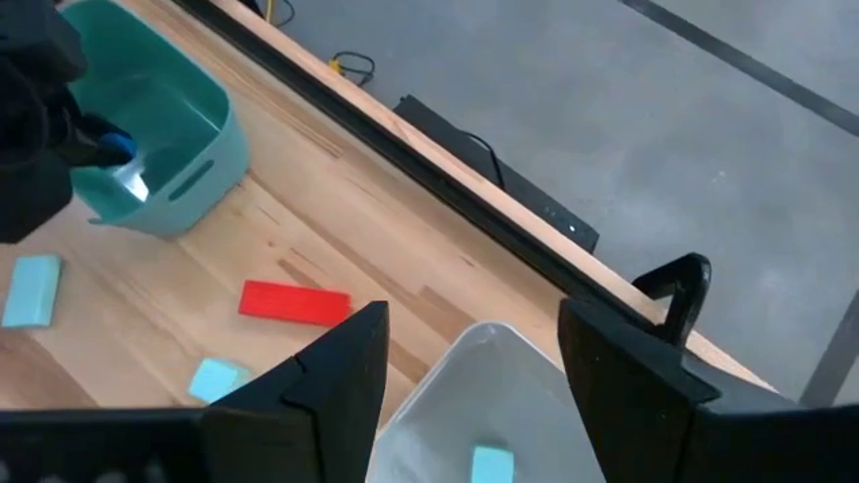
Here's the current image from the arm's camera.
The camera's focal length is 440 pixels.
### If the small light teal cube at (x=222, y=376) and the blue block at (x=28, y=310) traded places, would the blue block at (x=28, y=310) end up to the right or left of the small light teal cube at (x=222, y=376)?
right

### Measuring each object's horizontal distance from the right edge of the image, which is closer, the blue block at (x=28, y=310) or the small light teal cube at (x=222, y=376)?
the small light teal cube

